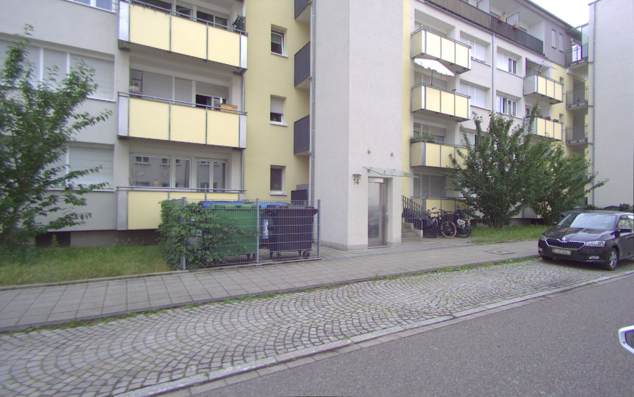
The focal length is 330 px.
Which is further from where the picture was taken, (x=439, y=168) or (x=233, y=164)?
(x=439, y=168)

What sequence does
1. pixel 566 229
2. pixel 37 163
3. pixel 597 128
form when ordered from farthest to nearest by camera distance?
pixel 597 128, pixel 566 229, pixel 37 163

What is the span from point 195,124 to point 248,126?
2241 millimetres

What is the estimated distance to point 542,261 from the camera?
9.19 metres

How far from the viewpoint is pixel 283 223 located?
8.08 meters

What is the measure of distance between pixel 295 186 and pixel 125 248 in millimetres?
6475

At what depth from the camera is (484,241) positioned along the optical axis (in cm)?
1217

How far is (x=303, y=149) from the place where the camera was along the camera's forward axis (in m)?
12.8

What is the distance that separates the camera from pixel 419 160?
1668 centimetres

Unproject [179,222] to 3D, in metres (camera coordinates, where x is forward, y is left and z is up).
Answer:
(6.77, 2.91, -0.43)

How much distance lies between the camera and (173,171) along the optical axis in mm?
12076

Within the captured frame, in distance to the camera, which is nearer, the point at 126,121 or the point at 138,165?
the point at 126,121

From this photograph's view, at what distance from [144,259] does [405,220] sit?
392 inches

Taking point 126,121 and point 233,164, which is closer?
point 126,121

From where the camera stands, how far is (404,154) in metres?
17.1

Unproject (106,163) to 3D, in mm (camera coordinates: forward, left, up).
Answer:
(10590, 6941, 1157)

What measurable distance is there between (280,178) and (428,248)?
6.56 metres

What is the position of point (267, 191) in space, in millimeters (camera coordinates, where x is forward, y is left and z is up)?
(13182, 2098, 355)

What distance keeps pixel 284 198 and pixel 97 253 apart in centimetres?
709

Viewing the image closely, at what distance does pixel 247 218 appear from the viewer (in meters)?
7.69

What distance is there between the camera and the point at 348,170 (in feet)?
33.5

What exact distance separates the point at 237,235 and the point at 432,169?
14.2 meters

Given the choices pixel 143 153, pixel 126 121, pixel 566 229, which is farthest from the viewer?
pixel 143 153
